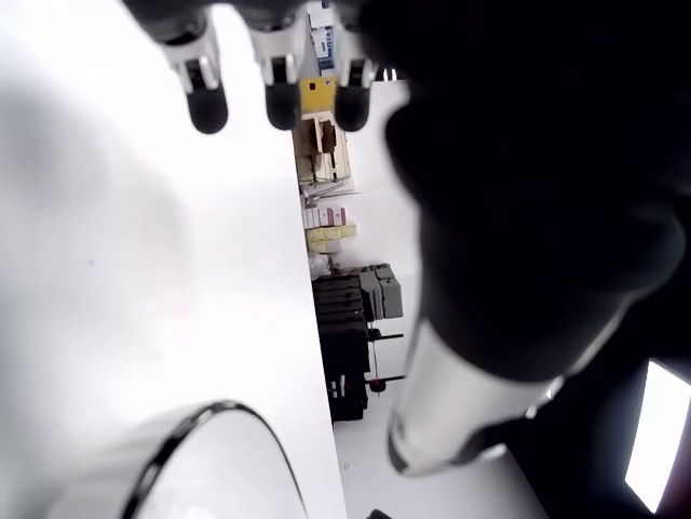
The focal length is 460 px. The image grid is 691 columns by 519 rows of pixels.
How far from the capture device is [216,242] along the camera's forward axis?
201 mm

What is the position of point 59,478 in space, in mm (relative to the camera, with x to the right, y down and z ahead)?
(-57, 44, 66)

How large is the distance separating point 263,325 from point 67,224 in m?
0.198

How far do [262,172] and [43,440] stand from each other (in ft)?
0.917

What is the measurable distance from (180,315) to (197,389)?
2.9 centimetres

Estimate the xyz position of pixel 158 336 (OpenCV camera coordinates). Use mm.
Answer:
(-56, 23, 126)

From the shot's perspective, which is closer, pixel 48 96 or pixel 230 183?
pixel 48 96

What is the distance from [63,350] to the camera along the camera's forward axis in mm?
78

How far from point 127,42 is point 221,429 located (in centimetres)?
11.8

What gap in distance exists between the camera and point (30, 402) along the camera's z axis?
64 mm

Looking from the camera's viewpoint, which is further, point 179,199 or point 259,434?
point 179,199

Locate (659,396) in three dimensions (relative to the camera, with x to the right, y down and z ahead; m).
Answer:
(1.434, 0.611, 1.539)

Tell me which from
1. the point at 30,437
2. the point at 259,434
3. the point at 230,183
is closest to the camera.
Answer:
the point at 30,437

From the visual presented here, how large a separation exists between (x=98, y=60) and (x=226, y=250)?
5.00 inches

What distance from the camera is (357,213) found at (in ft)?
12.117

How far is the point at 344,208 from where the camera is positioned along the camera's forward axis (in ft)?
12.131

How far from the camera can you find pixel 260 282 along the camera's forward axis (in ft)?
0.934

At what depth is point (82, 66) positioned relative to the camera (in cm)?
9.0

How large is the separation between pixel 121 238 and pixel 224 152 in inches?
5.05

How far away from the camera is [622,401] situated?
6.642 ft

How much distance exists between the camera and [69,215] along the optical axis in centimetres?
8.6

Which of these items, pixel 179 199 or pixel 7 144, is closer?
pixel 7 144

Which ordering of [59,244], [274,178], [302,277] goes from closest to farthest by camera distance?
[59,244] → [274,178] → [302,277]
